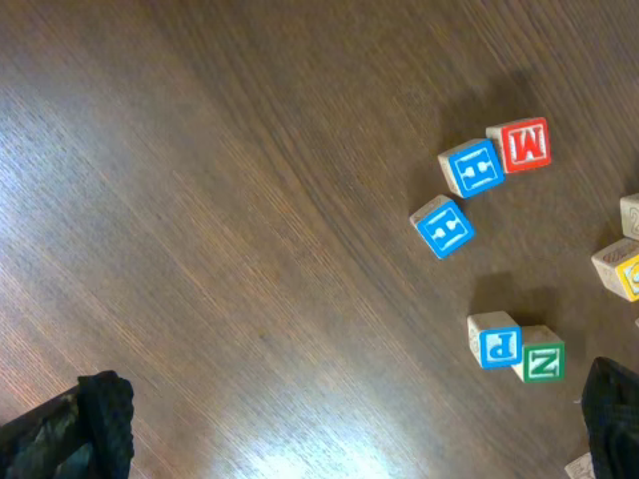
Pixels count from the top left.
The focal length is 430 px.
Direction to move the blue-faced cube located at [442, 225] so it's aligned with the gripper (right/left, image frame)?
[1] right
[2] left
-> 2
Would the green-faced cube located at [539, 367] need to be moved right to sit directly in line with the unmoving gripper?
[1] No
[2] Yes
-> 1
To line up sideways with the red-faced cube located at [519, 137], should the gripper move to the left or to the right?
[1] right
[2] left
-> 1
